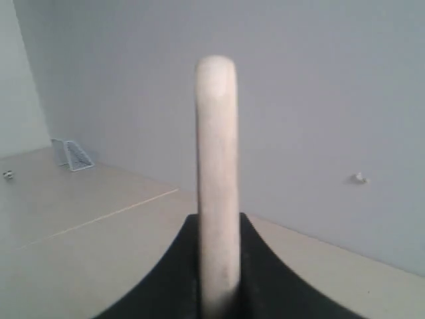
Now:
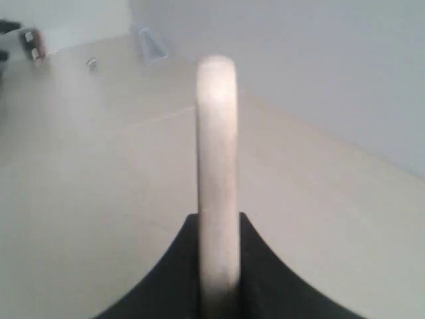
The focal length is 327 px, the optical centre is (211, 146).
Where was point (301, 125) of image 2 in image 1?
hidden
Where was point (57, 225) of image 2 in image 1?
out of view
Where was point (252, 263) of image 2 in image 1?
on the gripper
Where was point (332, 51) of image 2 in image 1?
[250, 150]
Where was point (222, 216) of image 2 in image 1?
moved
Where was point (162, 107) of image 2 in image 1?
[92, 214]
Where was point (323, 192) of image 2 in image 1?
hidden
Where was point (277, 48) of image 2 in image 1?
hidden
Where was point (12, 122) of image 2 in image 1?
out of view
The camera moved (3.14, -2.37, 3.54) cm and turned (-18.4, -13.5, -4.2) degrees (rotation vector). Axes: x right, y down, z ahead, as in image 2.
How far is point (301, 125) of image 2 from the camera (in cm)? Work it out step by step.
Match in image 1: hidden, so can't triangulate
Depth ≈ 65.7 cm
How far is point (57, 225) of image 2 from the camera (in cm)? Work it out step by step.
Match in image 1: out of view, so can't triangulate
Depth ≈ 49.2 cm
